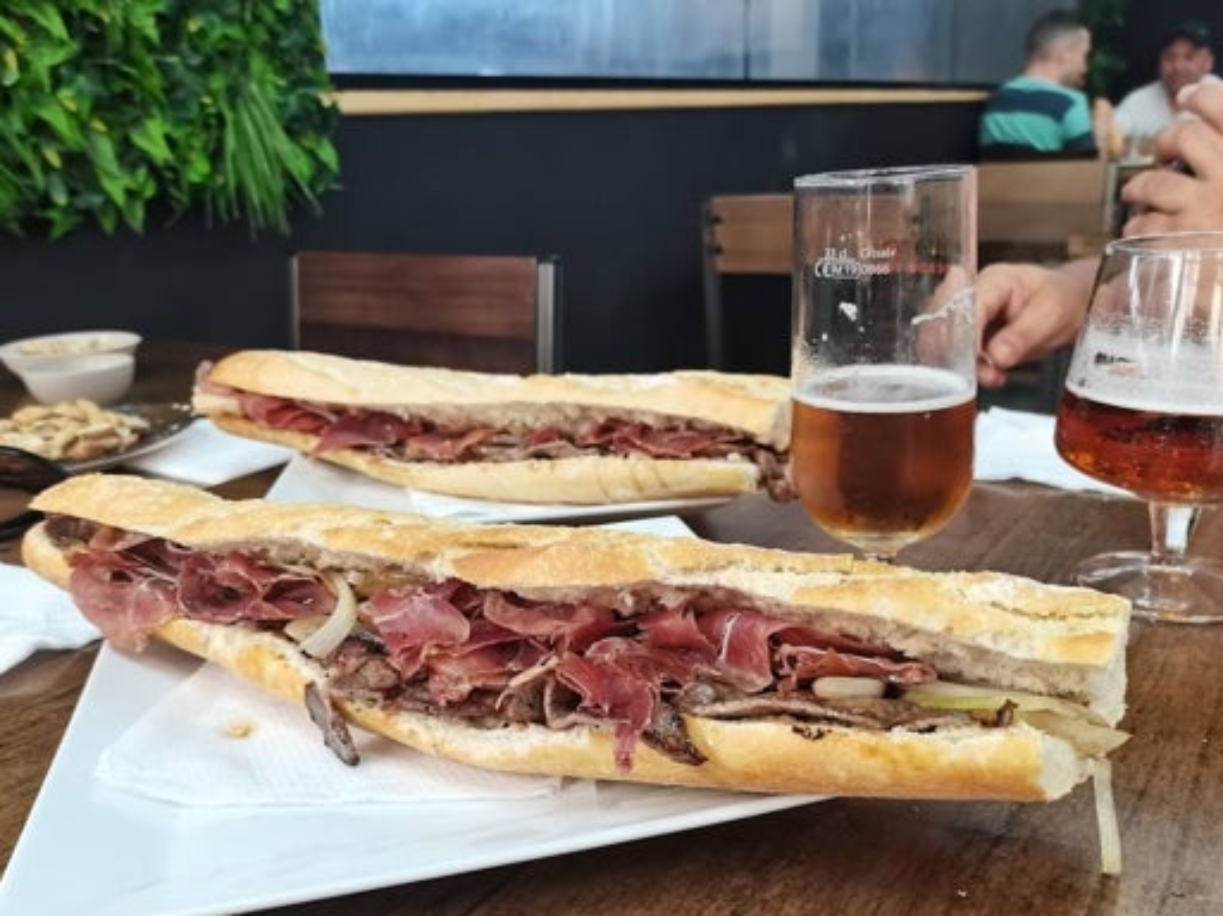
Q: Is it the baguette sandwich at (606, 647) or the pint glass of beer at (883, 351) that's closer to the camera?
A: the baguette sandwich
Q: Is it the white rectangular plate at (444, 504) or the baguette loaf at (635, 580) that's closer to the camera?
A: the baguette loaf
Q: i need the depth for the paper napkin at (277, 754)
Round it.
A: 46 centimeters
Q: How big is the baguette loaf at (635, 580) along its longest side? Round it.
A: 29 centimeters
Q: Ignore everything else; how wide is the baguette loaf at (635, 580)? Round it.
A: 6 centimeters
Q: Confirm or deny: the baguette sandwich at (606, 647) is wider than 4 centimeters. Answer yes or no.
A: yes
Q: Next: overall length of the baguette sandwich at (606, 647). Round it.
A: 30 centimeters
